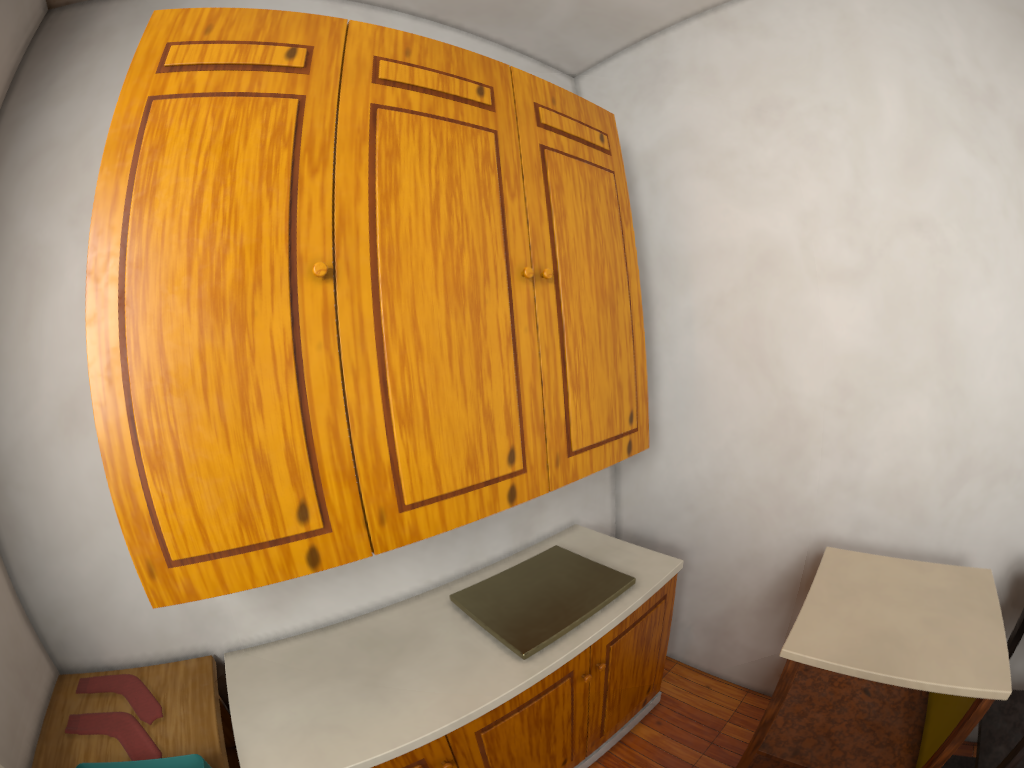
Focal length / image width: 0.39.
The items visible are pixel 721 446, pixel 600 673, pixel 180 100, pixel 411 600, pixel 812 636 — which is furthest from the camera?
pixel 721 446

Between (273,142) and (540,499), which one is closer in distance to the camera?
(273,142)

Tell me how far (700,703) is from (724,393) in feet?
4.643

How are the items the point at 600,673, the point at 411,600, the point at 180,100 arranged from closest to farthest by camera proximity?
the point at 180,100 < the point at 600,673 < the point at 411,600

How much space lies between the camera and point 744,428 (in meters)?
1.284

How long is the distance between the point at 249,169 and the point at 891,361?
170.1cm

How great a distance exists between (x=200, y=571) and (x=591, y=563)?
1.172 m

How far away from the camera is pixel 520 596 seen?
111.8 cm

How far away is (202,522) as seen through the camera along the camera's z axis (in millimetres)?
509

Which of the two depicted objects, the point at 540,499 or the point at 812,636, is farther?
the point at 540,499

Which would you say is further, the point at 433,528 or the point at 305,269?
the point at 433,528

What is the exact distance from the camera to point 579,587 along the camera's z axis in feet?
3.722

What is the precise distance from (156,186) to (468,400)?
765mm

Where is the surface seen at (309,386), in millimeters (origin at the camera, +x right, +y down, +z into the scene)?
(-361, 4, 645)

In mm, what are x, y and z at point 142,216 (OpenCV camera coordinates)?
(-623, -282, 419)

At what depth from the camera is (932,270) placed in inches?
26.22

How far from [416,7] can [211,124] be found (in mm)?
1130

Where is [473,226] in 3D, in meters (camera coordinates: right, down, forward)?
(-0.086, -0.352, 0.838)

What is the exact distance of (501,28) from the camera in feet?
3.940

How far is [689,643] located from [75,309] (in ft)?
8.597

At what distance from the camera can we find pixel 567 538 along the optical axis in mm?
1524

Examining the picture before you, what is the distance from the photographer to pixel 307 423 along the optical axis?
0.643 metres

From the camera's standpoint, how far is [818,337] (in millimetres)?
1025
